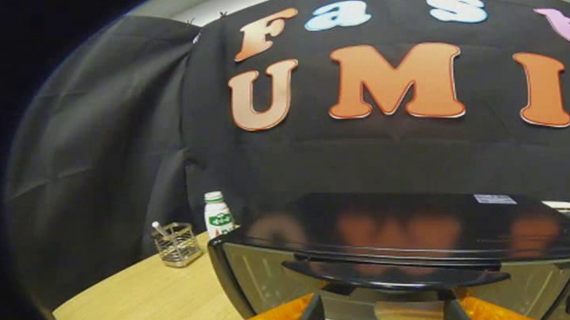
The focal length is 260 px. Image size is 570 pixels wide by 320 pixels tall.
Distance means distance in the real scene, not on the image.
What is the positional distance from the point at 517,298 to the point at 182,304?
0.505m

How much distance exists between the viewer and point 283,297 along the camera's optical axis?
0.636 ft

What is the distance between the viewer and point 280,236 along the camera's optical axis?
21.4cm

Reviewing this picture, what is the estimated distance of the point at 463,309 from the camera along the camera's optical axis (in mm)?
85

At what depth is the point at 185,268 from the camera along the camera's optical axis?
530 millimetres

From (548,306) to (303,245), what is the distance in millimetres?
209

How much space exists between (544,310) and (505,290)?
0.189 feet

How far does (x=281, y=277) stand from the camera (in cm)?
18.8

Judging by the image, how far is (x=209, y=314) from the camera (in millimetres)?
349

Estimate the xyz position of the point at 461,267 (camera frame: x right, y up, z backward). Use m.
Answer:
(0.106, -0.076, -0.117)

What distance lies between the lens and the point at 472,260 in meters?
0.115

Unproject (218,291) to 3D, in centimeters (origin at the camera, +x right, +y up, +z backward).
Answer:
(-15.4, -27.0, -42.6)

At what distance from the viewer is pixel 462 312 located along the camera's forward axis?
0.270 feet

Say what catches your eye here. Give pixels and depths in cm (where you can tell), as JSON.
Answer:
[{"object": "toaster oven", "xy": [414, 262], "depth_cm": 13.4}, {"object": "wooden table", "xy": [129, 309]}, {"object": "white bottle", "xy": [215, 214]}, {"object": "small wire basket", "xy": [176, 244]}]
